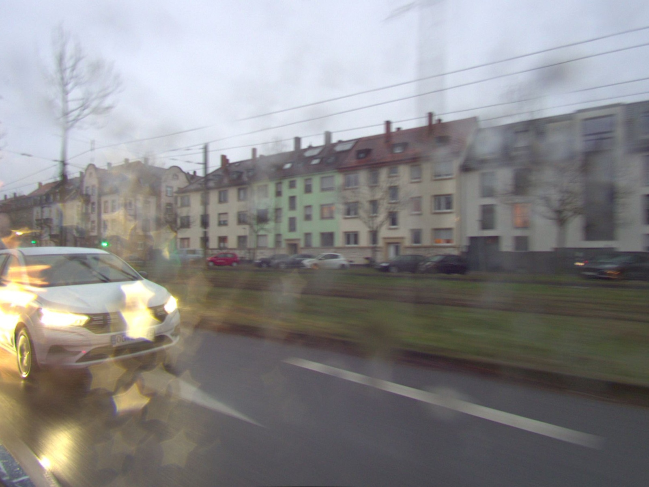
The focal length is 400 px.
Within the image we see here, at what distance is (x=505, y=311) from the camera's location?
813 cm

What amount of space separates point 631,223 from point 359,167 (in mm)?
23534

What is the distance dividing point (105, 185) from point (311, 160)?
46190mm

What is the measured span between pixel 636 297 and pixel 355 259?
106 ft

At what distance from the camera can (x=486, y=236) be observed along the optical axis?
36521 mm

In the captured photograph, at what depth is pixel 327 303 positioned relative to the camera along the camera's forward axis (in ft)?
29.9

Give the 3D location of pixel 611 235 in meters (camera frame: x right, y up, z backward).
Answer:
(21.75, 0.59, -31.64)

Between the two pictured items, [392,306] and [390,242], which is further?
[390,242]

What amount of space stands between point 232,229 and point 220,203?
14.2 ft

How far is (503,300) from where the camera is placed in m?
10.5

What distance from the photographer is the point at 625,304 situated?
32.5ft

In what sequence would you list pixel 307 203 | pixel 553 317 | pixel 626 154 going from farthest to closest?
pixel 307 203
pixel 626 154
pixel 553 317

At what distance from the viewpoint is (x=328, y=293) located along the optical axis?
11806mm

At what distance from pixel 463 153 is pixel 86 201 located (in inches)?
2723

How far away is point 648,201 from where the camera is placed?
30.6 metres

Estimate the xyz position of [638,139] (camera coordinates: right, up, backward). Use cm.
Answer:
(2303, 740, -3064)

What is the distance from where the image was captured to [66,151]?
1367 centimetres

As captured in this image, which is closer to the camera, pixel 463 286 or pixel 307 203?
pixel 463 286

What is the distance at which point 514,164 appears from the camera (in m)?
35.0

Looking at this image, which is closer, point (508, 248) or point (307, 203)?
point (508, 248)

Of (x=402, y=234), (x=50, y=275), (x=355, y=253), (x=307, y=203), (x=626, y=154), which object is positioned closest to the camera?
(x=50, y=275)

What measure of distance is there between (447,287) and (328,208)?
1262 inches

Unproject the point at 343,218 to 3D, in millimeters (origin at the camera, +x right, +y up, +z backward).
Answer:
(2009, 2649, -44548)
